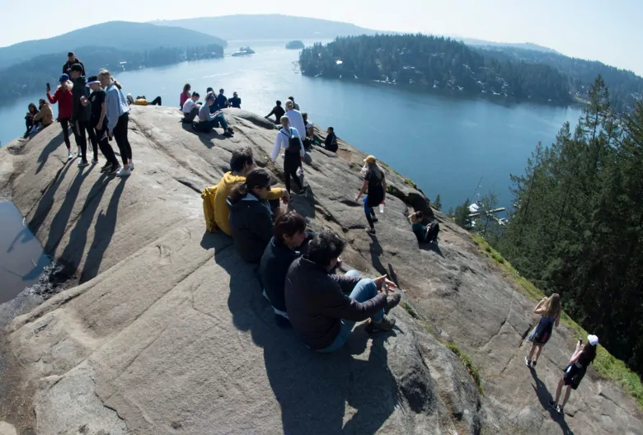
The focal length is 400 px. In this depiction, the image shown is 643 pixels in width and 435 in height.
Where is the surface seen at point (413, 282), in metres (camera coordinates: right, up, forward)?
(2.71, -1.93, 11.74)

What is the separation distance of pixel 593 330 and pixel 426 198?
14085 millimetres

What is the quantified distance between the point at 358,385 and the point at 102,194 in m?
7.72

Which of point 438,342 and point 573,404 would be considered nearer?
point 438,342

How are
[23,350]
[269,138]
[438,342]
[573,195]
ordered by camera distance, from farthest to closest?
[573,195]
[269,138]
[438,342]
[23,350]

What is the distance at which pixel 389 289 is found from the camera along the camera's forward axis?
20.0 ft

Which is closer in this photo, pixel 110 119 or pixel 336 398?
pixel 336 398

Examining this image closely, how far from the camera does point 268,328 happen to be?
17.7 feet

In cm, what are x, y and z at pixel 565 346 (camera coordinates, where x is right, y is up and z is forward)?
(772, -407, 1257)

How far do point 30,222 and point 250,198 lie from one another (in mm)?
7054

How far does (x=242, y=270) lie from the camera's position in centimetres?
642

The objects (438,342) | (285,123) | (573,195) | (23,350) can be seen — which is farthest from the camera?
(573,195)

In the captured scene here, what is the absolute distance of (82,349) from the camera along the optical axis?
5.66 metres

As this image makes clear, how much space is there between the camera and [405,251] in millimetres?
12688

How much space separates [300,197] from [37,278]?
740cm

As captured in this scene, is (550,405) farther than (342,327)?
Yes

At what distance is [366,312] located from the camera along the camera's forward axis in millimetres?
4527

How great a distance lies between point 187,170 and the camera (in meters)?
11.8

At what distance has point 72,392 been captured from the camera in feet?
16.2

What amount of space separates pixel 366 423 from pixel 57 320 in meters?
5.00

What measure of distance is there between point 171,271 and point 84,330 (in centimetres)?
151

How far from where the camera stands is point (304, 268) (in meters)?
4.30

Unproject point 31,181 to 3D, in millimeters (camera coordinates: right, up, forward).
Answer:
(-8122, 1005, 11156)
